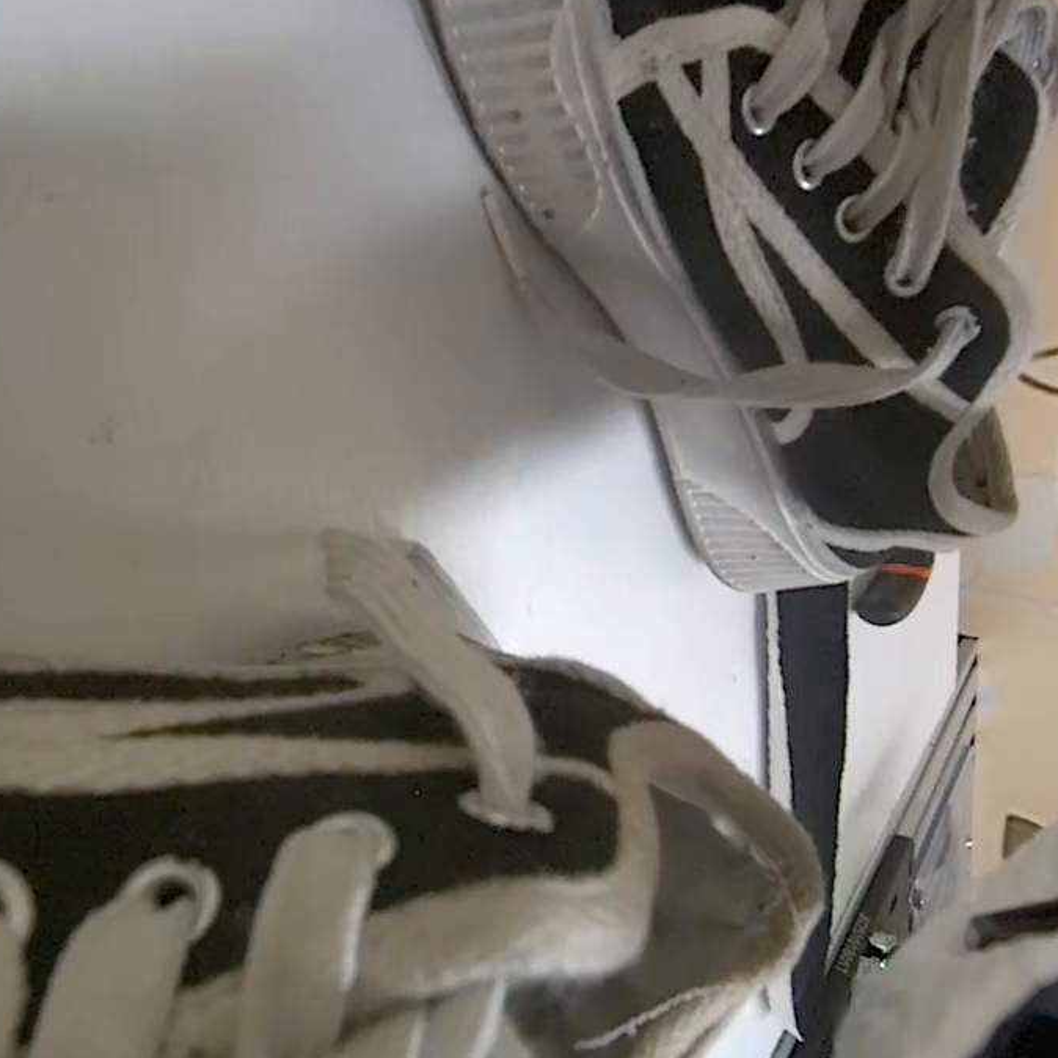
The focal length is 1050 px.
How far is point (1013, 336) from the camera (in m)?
0.21
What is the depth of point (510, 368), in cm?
22.9
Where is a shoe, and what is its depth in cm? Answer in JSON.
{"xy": [763, 63], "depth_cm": 19.6}
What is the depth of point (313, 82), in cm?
17.2
